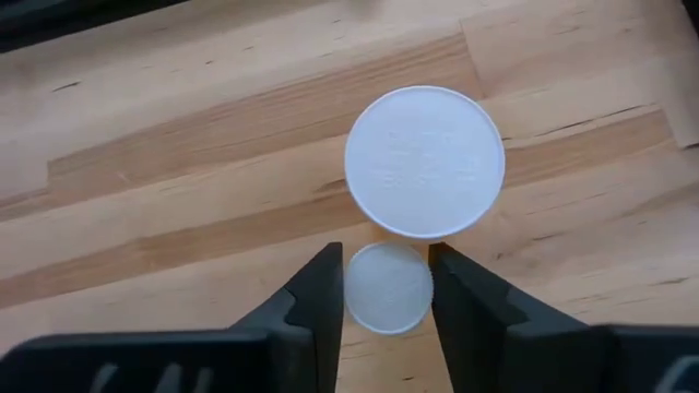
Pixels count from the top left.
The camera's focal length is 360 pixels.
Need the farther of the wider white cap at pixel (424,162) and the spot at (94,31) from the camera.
My answer is the spot at (94,31).
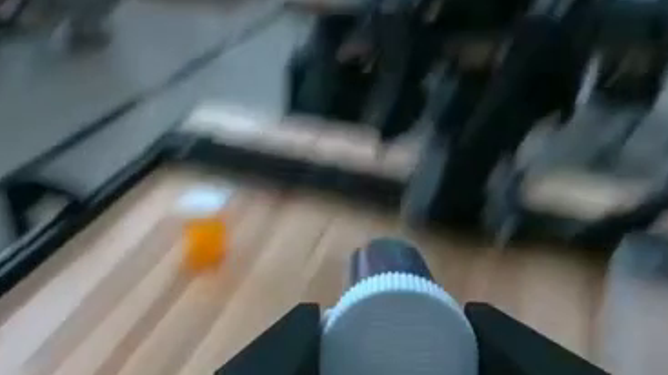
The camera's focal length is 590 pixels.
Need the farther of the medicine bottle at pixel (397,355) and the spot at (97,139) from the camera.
My answer is the spot at (97,139).
